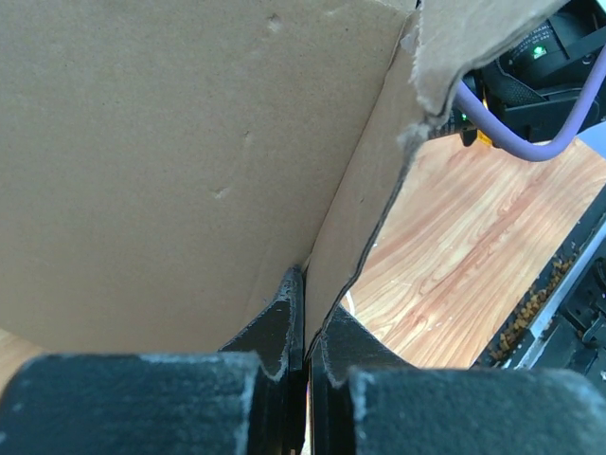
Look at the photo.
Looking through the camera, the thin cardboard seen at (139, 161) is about 14 centimetres away.
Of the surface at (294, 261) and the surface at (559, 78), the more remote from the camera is the surface at (559, 78).
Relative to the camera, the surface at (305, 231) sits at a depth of 14 centimetres.
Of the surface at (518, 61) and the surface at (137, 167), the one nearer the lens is the surface at (137, 167).
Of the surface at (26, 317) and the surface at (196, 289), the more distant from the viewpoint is the surface at (26, 317).
